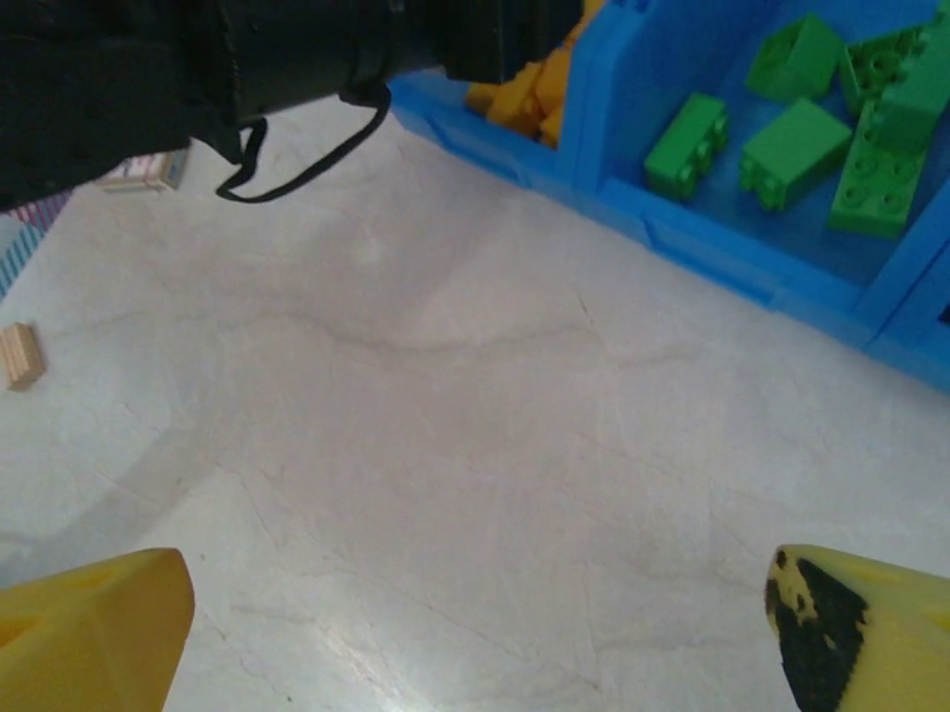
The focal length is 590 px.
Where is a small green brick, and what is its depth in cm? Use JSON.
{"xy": [688, 147], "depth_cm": 30.7}
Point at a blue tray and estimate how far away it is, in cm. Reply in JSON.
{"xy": [647, 52], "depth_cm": 26.7}
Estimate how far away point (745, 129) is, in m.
0.329
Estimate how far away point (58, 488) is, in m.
0.465
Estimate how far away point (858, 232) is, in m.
0.290
